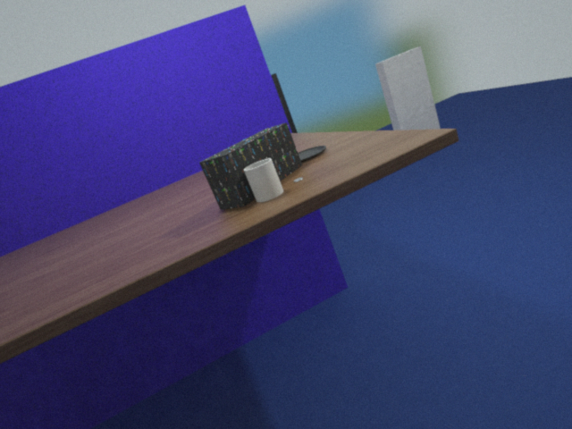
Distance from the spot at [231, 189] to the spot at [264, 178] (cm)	9 cm
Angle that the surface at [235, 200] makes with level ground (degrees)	90°
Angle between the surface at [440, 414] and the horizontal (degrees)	0°
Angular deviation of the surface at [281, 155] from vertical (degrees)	0°
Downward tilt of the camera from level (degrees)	18°
